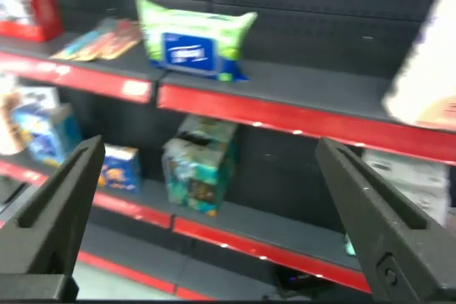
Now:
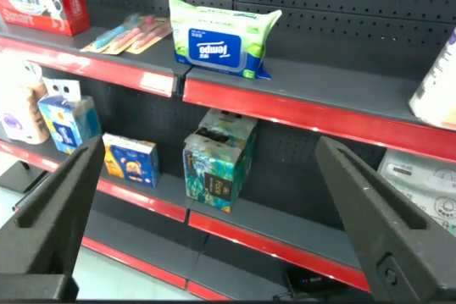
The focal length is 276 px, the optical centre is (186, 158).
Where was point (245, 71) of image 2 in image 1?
[222, 74]
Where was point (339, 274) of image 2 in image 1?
[325, 272]
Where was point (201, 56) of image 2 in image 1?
[176, 60]
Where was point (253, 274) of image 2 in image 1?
[242, 276]
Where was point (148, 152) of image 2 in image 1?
[130, 158]
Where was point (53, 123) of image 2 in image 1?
[30, 132]
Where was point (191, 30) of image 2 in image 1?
[164, 34]
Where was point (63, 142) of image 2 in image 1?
[41, 152]
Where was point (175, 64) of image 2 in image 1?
[151, 69]
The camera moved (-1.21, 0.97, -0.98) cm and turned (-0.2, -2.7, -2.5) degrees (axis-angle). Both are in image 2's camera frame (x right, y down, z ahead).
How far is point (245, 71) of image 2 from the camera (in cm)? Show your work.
Match in image 1: (222, 74)
Lens distortion: small
Corrected for the turn = (222, 74) rotated by (0.2, 2.7, 2.5) degrees = (239, 74)
Disparity in x = 239 - 245 = -6 px, too small to triangulate
Depth by eye ≈ 45.9 cm
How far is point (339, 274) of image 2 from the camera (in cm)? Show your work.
Match in image 1: (325, 272)
Lens distortion: small
Corrected for the turn = (325, 272) rotated by (0.2, 2.7, 2.5) degrees = (336, 280)
Disparity in y = 280 - 274 = 6 px, too small to triangulate
Depth by eye ≈ 63.1 cm
